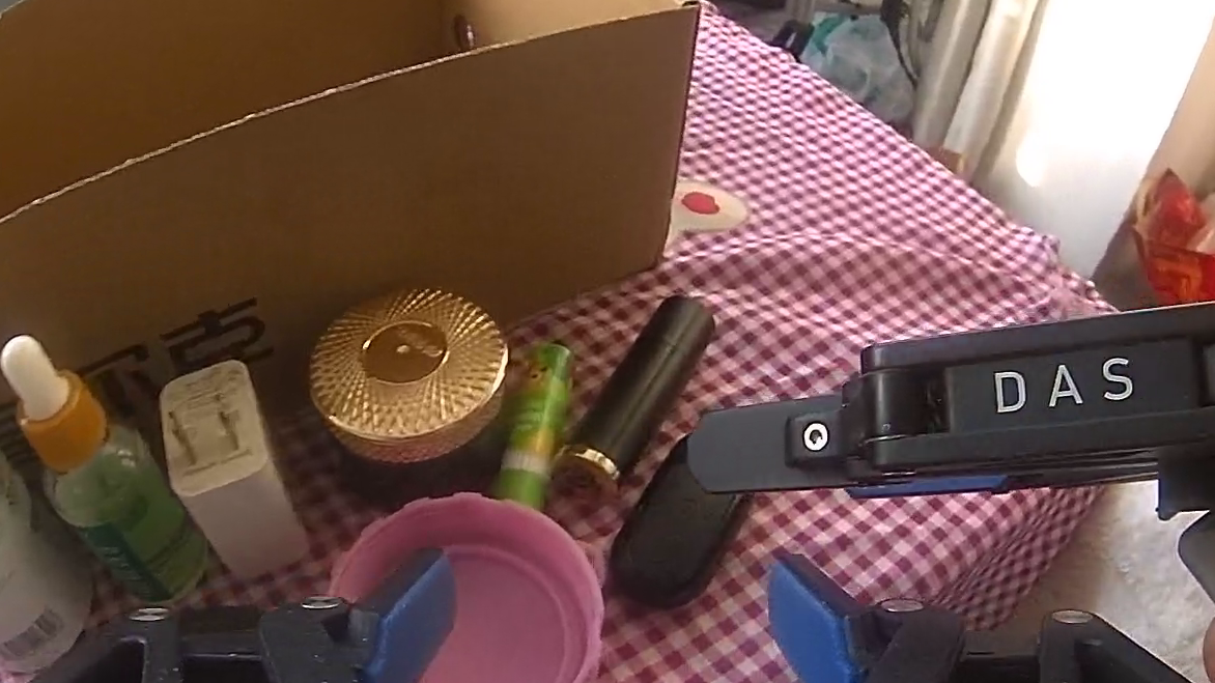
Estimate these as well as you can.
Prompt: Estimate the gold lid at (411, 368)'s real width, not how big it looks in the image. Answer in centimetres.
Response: ~5.4 cm

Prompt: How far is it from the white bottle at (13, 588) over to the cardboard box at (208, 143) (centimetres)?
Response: ~12.6 cm

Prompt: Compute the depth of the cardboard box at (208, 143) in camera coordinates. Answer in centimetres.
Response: ~16.2 cm

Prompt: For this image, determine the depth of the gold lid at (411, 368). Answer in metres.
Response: ~0.203 m

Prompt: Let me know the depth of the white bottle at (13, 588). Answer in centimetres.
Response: ~15.3 cm

